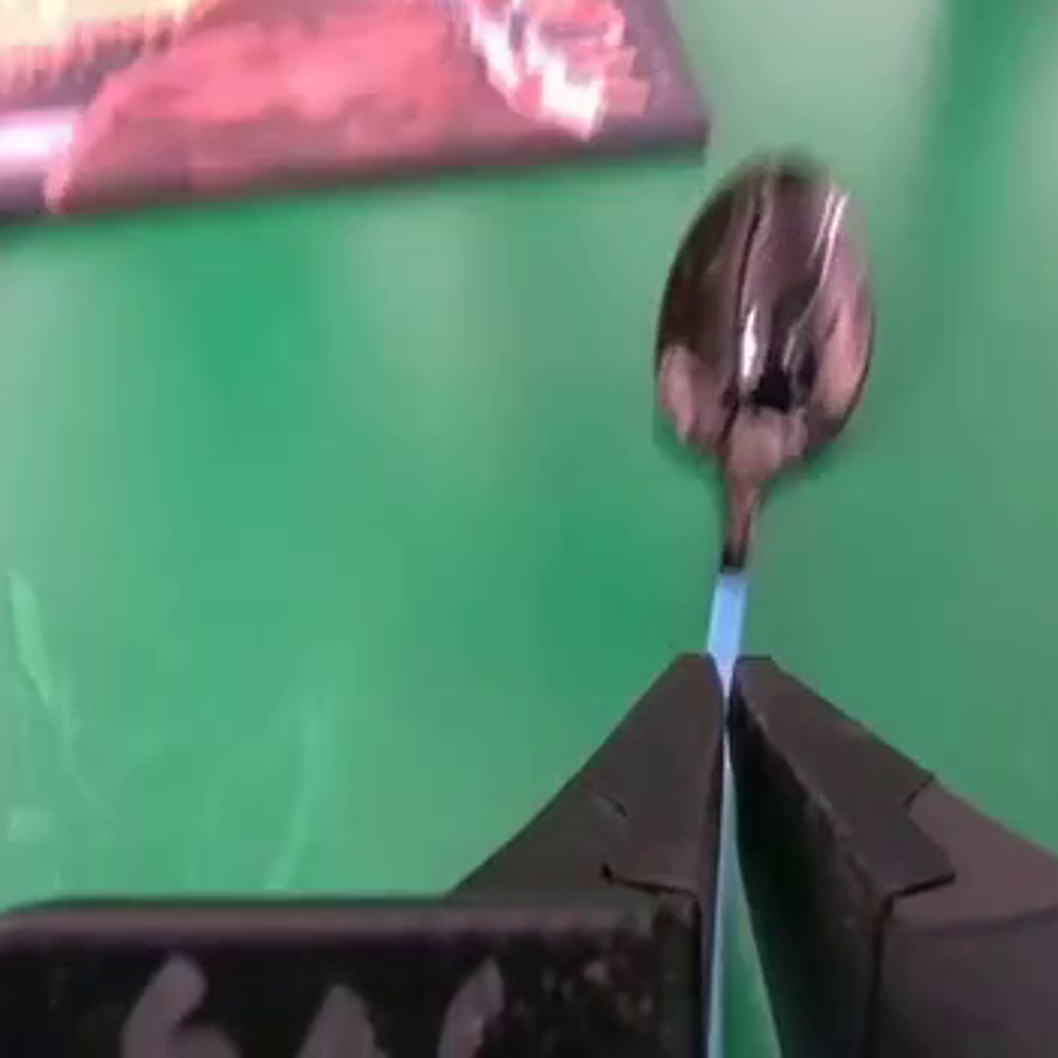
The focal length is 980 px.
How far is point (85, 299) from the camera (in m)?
0.219
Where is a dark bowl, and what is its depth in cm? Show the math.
Location: (764, 305)
Edge pixels: (655, 364), (866, 364)
Size in the image = 866 - 655 = 211 px
Actual size ≈ 3.7 cm
Distance = focal length * actual size / size in the image = 980 * 3.7 / 211 = 17.2 cm
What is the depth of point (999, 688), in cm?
16.4
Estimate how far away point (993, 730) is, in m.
0.159
